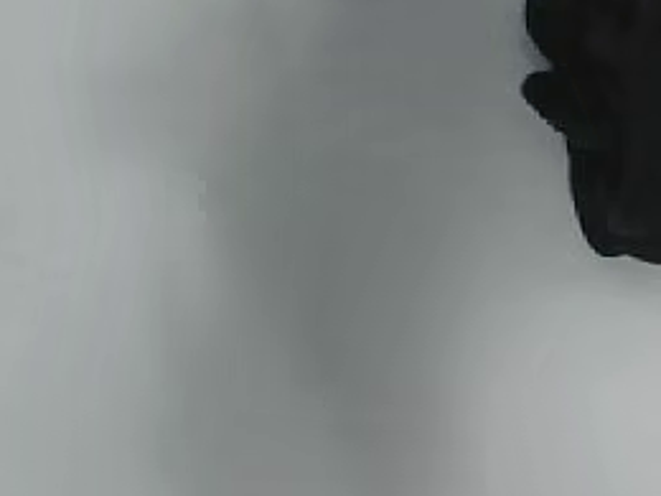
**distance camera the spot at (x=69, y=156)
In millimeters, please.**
366 millimetres

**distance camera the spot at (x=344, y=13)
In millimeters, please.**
326 millimetres

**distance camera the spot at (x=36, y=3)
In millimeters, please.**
369 millimetres

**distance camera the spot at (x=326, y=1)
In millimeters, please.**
328 millimetres

